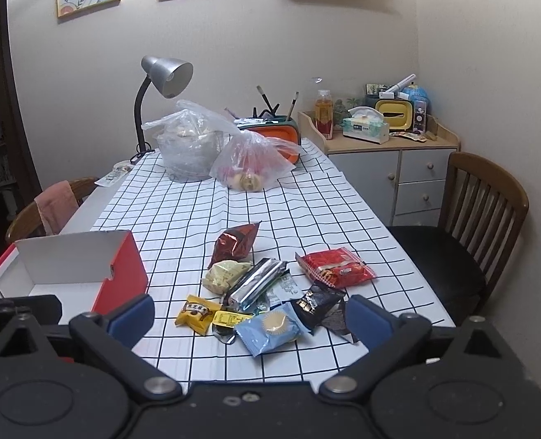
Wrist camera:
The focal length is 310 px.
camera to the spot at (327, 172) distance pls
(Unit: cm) Around 88.5 centimetres
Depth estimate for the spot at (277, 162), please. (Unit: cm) Around 76.8 centimetres
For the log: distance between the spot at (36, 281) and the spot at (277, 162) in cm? Around 63.2 centimetres
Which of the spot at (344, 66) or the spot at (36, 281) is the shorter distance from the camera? The spot at (36, 281)
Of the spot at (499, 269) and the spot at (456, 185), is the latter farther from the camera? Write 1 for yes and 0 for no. 1
